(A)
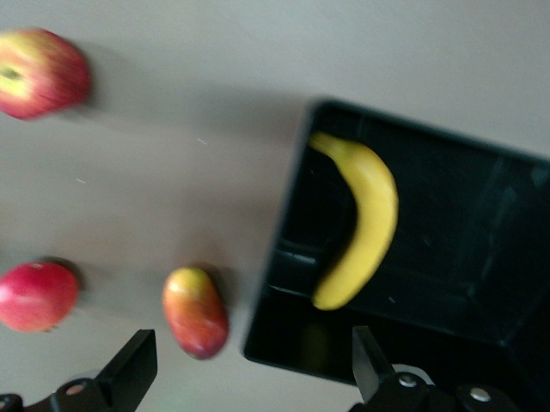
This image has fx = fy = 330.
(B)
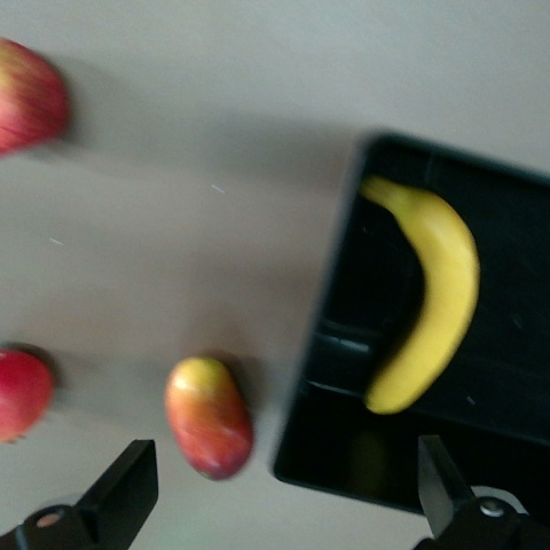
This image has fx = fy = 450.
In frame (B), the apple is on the left.
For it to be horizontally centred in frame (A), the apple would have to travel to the right.
